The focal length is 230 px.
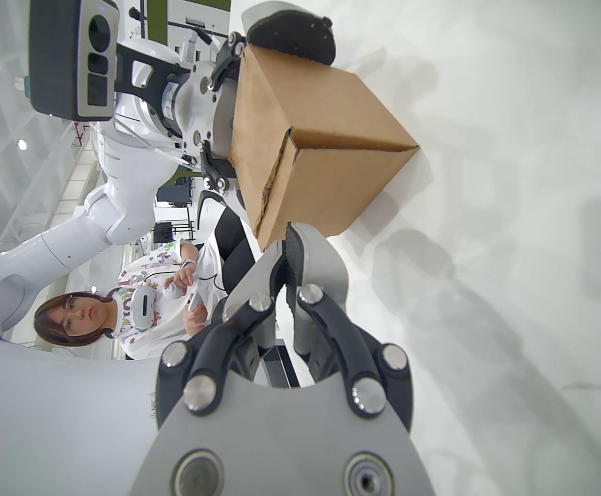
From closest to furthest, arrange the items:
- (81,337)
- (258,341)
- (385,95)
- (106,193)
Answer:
(258,341) < (385,95) < (106,193) < (81,337)

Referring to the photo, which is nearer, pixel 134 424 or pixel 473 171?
pixel 473 171

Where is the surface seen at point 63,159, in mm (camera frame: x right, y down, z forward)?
(-5055, -1577, 4448)

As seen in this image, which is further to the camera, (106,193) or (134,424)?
(106,193)

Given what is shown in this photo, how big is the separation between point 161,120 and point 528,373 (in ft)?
1.02

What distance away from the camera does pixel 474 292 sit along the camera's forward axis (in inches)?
4.03

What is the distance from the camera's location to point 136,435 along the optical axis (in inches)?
11.81

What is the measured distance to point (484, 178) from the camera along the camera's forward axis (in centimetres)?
9.5

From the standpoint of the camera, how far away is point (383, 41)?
0.435 feet

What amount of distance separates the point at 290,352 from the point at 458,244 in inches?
11.50

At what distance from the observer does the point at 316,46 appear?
12.8 cm

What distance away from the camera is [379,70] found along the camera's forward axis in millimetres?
138

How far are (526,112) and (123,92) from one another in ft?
0.83

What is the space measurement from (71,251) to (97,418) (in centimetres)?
29.2

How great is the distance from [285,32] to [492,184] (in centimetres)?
12.8

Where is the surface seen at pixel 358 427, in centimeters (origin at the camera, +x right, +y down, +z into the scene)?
(1.4, 4.5, 4.9)

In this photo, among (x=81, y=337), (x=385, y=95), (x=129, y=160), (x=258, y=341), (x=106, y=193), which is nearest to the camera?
(x=258, y=341)

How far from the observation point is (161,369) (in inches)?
2.39

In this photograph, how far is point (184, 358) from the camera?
0.207ft

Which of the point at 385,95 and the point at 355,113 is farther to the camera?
the point at 385,95

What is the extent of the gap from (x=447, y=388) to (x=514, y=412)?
34 mm

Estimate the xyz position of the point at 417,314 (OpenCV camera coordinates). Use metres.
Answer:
(0.074, 0.050, 0.133)

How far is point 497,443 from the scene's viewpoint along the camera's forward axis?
9.3cm
